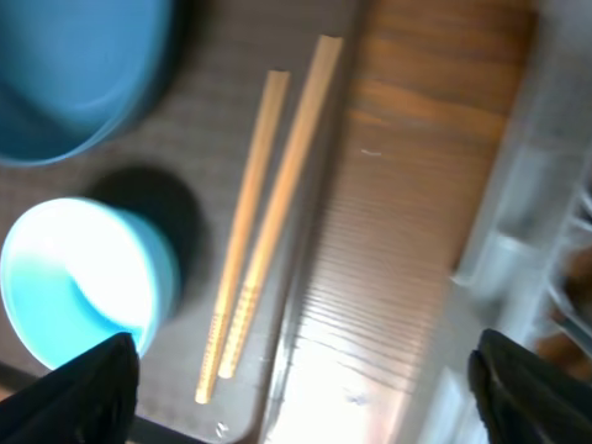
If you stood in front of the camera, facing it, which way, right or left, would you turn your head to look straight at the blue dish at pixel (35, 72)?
Right
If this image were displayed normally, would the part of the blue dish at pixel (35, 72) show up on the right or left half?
Left
